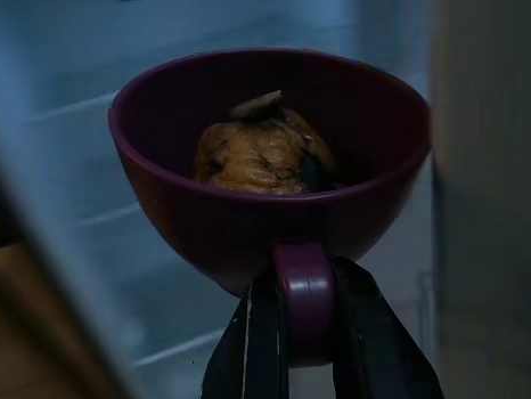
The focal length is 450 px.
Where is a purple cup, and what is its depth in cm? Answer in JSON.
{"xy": [237, 234], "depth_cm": 10.7}
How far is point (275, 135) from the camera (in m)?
0.160
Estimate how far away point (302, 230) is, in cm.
10.4
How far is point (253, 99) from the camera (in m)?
0.168
